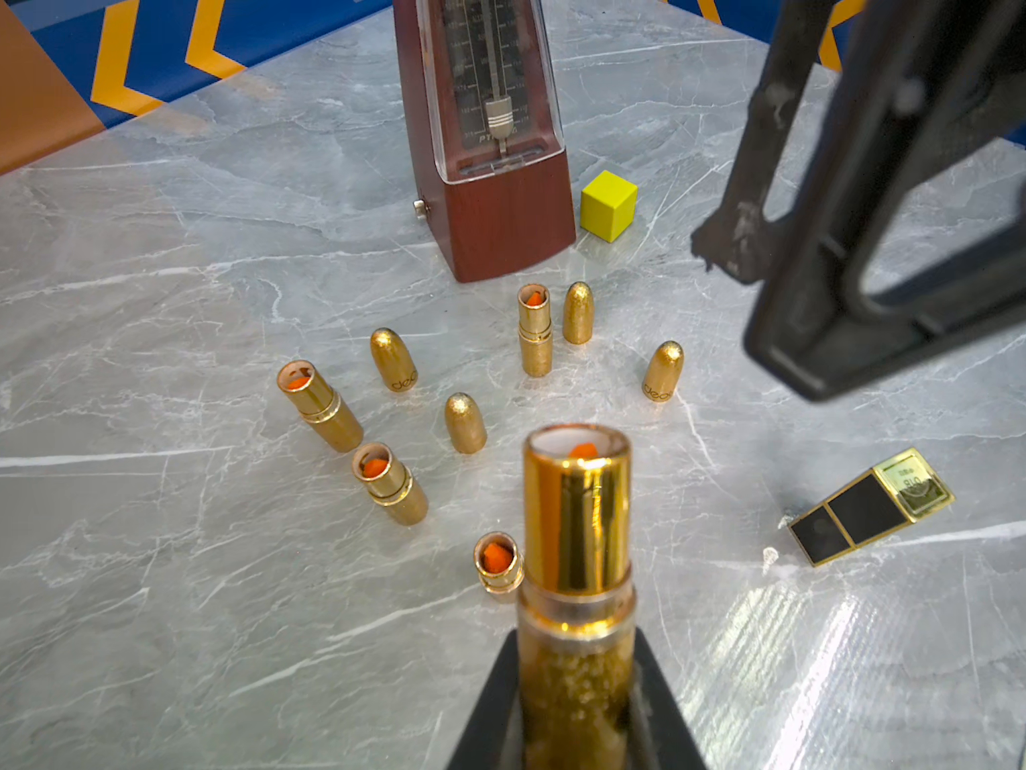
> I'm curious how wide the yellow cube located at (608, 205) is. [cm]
4.1
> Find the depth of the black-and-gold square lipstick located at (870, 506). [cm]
18.2
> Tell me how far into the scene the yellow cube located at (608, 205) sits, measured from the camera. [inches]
12.3
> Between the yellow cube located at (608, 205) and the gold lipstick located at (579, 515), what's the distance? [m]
0.286
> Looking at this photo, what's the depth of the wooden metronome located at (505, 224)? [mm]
288
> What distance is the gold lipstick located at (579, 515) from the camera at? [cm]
6.2
